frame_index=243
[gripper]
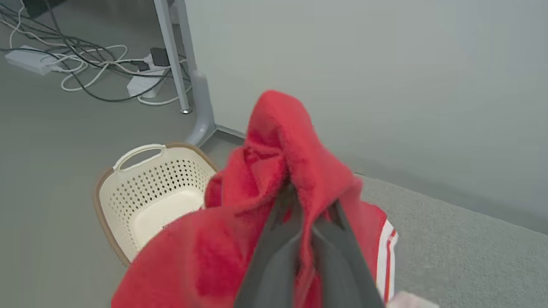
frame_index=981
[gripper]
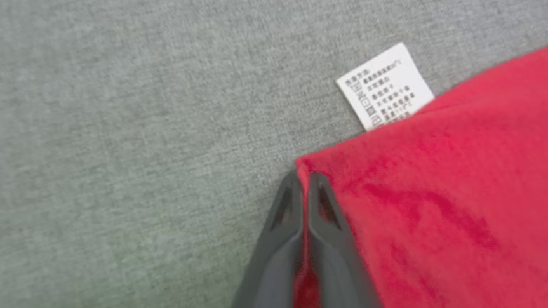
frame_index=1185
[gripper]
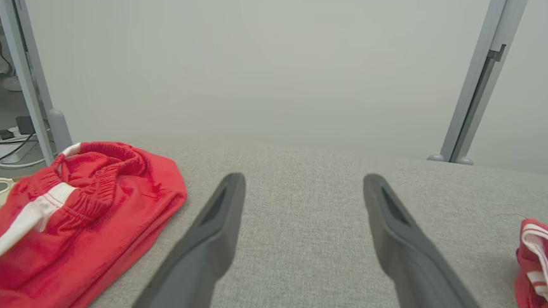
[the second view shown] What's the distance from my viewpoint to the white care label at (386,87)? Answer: 98 millimetres.
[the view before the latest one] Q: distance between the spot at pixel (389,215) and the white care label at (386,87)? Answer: 41 millimetres.
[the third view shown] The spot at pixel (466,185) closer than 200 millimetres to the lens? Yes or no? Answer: No.
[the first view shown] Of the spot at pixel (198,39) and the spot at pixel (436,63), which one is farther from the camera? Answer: The spot at pixel (198,39).
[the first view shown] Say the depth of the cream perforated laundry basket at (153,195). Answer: 816 millimetres.
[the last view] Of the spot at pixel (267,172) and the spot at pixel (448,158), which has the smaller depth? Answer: The spot at pixel (267,172).
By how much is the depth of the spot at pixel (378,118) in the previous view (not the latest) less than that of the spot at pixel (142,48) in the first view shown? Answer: 1250 millimetres.
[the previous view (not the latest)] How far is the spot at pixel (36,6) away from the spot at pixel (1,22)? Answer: 12 millimetres.
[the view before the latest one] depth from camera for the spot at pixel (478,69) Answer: 98 millimetres.
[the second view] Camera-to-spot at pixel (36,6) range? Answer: 108 millimetres.
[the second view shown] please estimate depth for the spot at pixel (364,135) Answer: 95 millimetres.
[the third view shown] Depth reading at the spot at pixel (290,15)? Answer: 638 millimetres.
